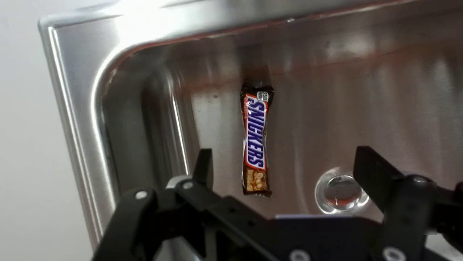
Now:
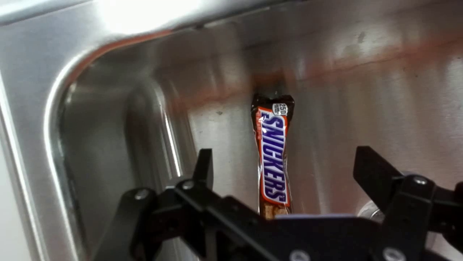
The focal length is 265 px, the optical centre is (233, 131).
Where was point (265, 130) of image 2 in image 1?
[250, 112]
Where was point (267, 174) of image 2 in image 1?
[250, 146]
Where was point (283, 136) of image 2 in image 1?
[263, 117]
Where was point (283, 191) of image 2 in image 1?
[262, 159]
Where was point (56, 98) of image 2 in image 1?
[101, 81]
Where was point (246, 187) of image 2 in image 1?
[233, 156]
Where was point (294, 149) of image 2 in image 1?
[273, 128]
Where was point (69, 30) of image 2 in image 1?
[113, 33]
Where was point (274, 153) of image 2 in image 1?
[256, 129]
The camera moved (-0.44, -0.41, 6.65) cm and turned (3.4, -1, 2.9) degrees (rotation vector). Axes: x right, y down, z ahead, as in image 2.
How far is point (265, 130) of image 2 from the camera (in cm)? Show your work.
In image 1: (250, 112)
Lens distortion: small
With the camera's turn undone = (250, 112) rotated by (-3.4, 1, -2.9) degrees = (254, 127)
Parallax in x = 254 − 265 = -11 px
Pixels from centre = 254 − 233 = 21 px
Depth = (focal length × move right − pixels from centre × move ahead) ÷ parallax = (265 × (-0.44) − 21 × 6.65) ÷ (-11) = (-116.6 − 139.65) ÷ (-11) = -256.25 ÷ (-11) = 23.3 cm
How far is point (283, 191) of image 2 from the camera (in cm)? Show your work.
In image 1: (262, 159)
Lens distortion: small
With the camera's turn undone = (262, 159) rotated by (-3.4, 1, -2.9) degrees = (269, 173)
Parallax in y = 173 − 191 = -18 px
Pixels from centre = 173 − 131 = 42 px
Depth = (focal length × move down − pixels from centre × move ahead) ÷ parallax = (265 × (-0.41) − 42 × 6.65) ÷ (-18) = (-108.65 − 279.3) ÷ (-18) = -387.95 ÷ (-18) = 21.6 cm
